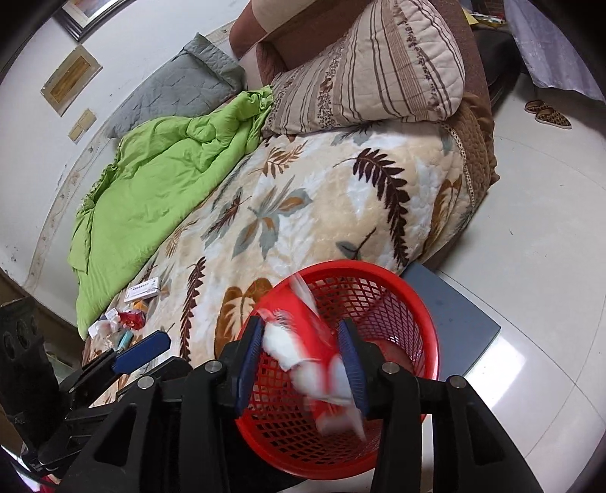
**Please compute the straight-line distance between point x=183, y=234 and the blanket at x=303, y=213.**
364 millimetres

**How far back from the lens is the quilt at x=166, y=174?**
719 millimetres

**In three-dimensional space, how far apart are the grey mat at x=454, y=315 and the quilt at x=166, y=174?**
940 millimetres

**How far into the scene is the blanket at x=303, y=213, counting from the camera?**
330 millimetres

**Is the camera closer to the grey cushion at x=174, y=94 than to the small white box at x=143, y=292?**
no

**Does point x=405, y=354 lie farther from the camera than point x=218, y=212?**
no

